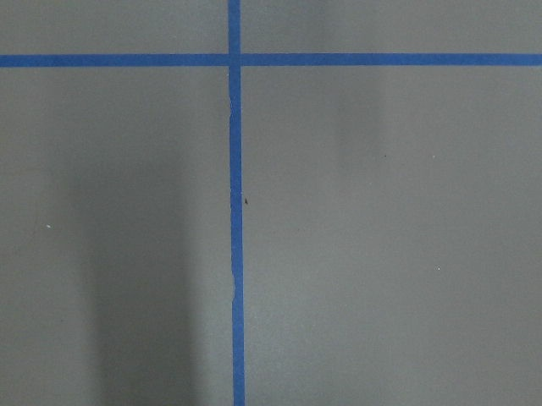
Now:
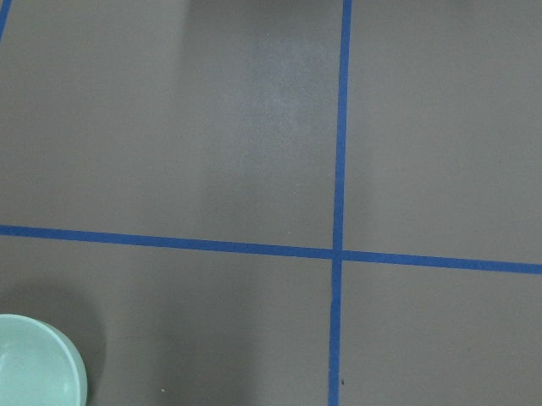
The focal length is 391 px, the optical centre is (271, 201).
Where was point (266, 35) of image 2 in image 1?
out of view
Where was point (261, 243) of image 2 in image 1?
[143, 52]
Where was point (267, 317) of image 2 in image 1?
[158, 138]
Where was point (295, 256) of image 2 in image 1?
[184, 66]
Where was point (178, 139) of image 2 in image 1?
out of view
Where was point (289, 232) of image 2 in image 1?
[175, 36]
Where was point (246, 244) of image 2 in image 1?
[126, 55]
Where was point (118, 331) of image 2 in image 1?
out of view
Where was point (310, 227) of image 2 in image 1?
[200, 28]
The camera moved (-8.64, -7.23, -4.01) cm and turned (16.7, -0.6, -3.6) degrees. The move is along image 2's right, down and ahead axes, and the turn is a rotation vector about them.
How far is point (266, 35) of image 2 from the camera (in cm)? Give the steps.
Same point in image 1: out of view, so can't triangulate
Estimated depth ≈ 42.6 cm
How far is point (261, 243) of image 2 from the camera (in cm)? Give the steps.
Same point in image 1: (143, 52)
Lens distortion: small
With the camera's turn undone = (143, 52) rotated by (-16.7, 0.6, 3.6) degrees = (161, 166)
Disparity in x = 161 - 261 = -100 px
Pixels from centre = 161 - 271 = -110 px
Depth = (focal length · move right - pixels from centre · move ahead) / disparity = (391 · (-8.64) - (-110) · (-4.01)) / (-100) = (-3378.24 - 441.1) / (-100) = -3819.34 / (-100) = 38.2 cm
